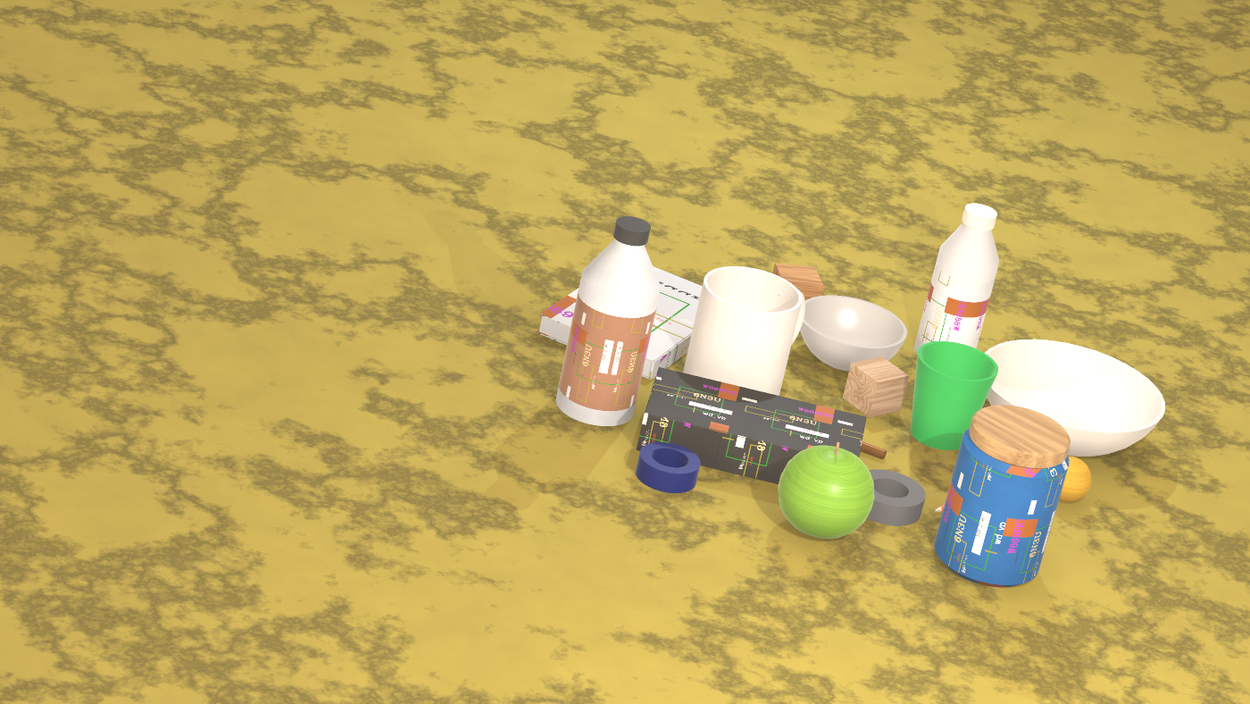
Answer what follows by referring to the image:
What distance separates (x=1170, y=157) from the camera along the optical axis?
12.476 feet

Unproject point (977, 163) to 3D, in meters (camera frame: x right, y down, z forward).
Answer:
(0.370, -0.197, 3.683)

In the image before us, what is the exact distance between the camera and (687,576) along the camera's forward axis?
2.810 m

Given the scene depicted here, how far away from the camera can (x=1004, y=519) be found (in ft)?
9.365

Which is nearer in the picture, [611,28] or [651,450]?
[651,450]

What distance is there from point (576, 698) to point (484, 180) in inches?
35.56

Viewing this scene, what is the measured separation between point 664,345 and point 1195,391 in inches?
20.86

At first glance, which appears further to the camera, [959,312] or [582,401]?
[959,312]

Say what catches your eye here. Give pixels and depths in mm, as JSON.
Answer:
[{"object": "cup", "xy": [948, 391], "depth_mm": 3055}, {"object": "jar", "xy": [1003, 496], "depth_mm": 2846}]

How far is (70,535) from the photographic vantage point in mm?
2687

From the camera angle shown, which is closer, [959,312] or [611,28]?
[959,312]

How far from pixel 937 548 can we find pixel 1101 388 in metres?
0.366

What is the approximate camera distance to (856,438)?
2.998 meters

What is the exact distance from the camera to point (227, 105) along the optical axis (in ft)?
11.316

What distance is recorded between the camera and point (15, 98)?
3.370 m

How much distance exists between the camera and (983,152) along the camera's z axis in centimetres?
371.5

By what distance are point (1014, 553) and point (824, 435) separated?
0.699 feet

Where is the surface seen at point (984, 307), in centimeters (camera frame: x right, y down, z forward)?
(33.0, -4.1, 322.2)
